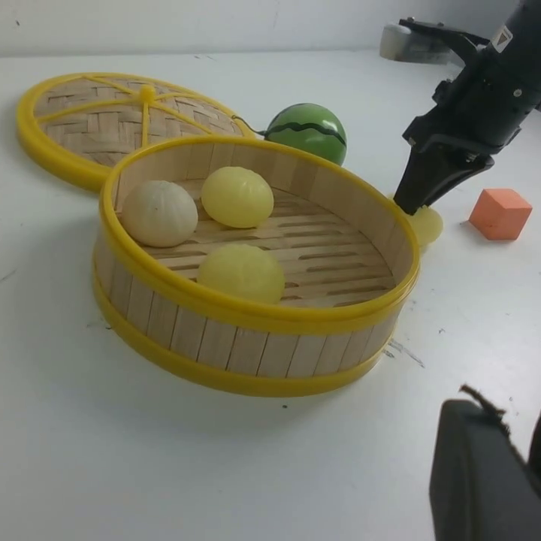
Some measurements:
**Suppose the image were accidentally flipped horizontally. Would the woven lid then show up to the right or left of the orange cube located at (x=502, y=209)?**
right

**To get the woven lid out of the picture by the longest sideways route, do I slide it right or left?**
right

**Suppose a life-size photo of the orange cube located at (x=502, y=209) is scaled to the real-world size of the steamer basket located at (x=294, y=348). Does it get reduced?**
no

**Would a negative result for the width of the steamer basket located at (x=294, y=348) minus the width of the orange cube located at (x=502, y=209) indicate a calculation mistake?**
yes

